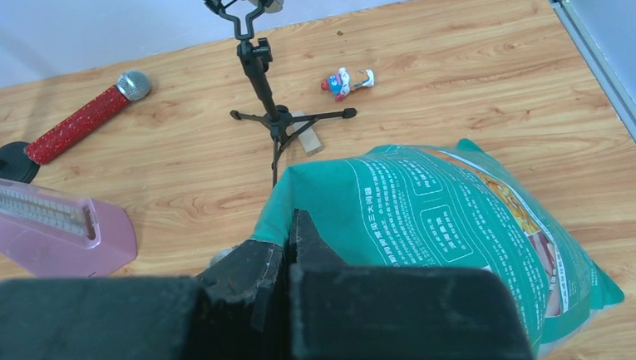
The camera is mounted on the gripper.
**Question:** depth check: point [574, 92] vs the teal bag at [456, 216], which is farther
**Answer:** point [574, 92]

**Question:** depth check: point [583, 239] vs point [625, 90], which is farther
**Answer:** point [625, 90]

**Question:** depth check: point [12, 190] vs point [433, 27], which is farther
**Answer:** point [433, 27]

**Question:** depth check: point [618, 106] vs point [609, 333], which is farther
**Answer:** point [618, 106]

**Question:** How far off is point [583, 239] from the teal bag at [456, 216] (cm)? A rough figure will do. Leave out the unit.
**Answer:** 34

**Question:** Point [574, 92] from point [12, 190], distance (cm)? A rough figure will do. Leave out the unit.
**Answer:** 72

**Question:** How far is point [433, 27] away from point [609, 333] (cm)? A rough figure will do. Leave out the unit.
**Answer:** 48

